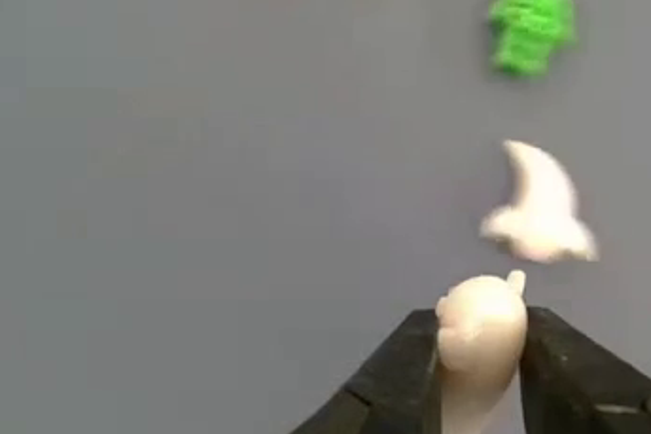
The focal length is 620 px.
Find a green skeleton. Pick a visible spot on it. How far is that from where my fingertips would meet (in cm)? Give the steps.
Where the fingertips would meet: at (472, 351), depth ≈ 10.9 cm
Green skeleton: at (530, 10), depth ≈ 15.6 cm
Forward = object depth - fingertip depth = 15.6 - 10.9 = 4.7 cm
Right of the fingertips ≈ 2.0 cm
Down from the fingertips ≈ -7.9 cm
Distance = √(forward² + right² + down²) = √(4.7² + 2.0² + (-7.9)²) = 9.4 cm
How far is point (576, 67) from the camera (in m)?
0.170
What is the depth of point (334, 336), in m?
0.160
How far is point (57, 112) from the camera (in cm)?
14.5
